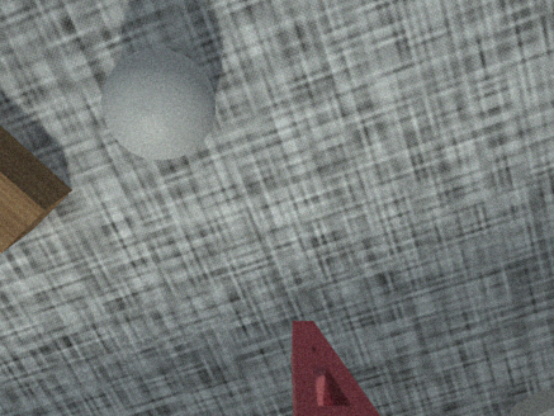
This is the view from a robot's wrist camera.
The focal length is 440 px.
1. In which lateral direction, left or right, does the block sit relative to the gripper?
(a) left (b) right
(a) left
2. Am I, at my fingertips, closer than 100 mm to the ball?
(a) Yes (b) No
(b) No
3. To have my jaws aim straight at point (391, 37), which way in my camera view: up or down?
(a) down (b) up
(b) up
